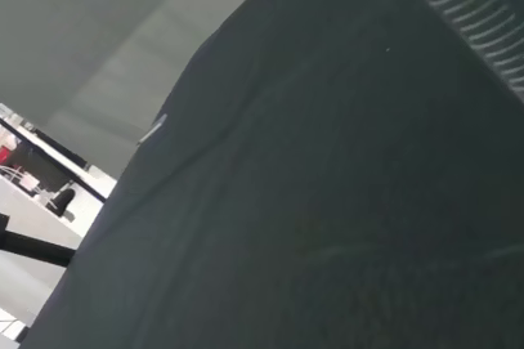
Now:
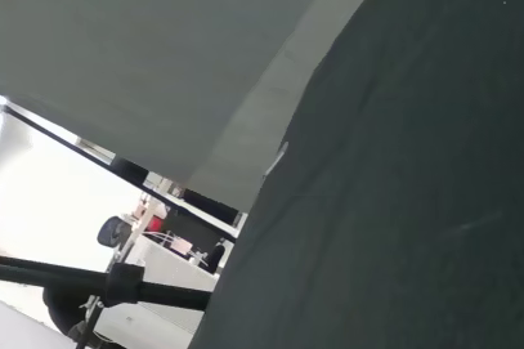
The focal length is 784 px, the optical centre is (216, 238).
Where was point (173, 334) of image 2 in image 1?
[10, 271]
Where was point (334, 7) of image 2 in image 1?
out of view
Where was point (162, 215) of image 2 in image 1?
[11, 147]
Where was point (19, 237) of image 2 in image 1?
out of view
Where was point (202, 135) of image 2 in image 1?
[68, 77]
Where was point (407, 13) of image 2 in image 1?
[296, 26]
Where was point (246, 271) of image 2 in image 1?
[114, 239]
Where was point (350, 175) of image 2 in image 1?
[229, 173]
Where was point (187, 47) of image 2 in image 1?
out of view
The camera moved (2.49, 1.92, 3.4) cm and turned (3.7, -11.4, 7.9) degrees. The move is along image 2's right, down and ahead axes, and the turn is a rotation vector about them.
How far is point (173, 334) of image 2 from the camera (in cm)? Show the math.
Match in image 1: (10, 271)
Lens distortion: small
Corrected for the turn = (10, 271) rotated by (-3.7, 11.4, -7.9) degrees = (179, 337)
Parallax in x = 179 - 173 = 6 px, too small to triangulate
Depth ≈ 283.8 cm
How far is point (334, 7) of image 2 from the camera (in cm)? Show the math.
Match in image 1: out of view, so can't triangulate
Depth ≈ 173.7 cm
